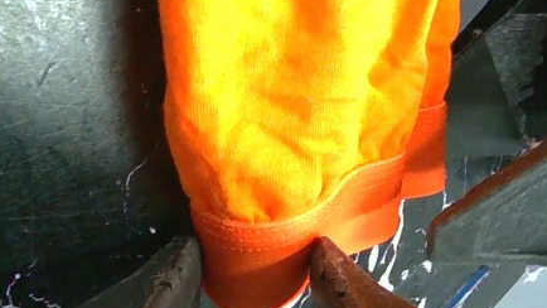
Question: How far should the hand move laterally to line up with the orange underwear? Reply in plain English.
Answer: That's 1.2cm right.

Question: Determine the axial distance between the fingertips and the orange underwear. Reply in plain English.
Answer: It's 1.3cm.

